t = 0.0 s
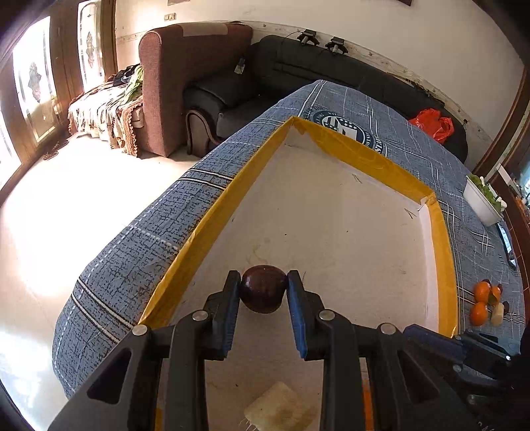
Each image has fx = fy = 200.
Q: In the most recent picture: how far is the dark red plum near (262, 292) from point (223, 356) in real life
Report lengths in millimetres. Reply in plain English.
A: Estimated: 46 millimetres.
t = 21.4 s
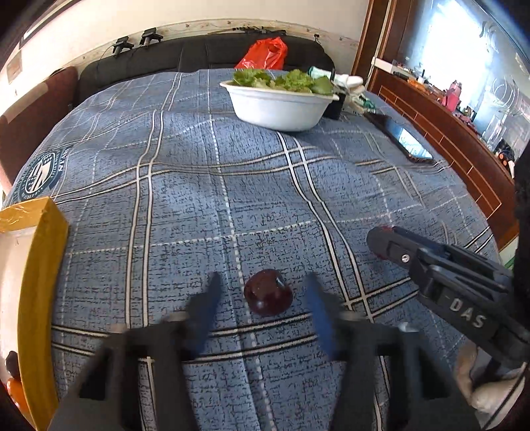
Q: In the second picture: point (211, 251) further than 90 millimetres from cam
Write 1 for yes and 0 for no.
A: 1
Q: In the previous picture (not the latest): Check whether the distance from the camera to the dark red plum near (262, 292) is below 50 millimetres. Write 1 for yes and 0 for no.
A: 0
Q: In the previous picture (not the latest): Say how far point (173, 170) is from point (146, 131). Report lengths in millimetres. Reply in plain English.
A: I'd say 353 millimetres.
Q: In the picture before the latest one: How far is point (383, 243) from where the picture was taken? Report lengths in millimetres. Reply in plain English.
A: 188 millimetres from the camera.
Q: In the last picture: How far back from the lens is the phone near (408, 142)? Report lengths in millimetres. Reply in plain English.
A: Somewhere near 273 millimetres.
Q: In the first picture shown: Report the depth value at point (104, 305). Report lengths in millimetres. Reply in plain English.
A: Roughly 102 millimetres from the viewpoint.
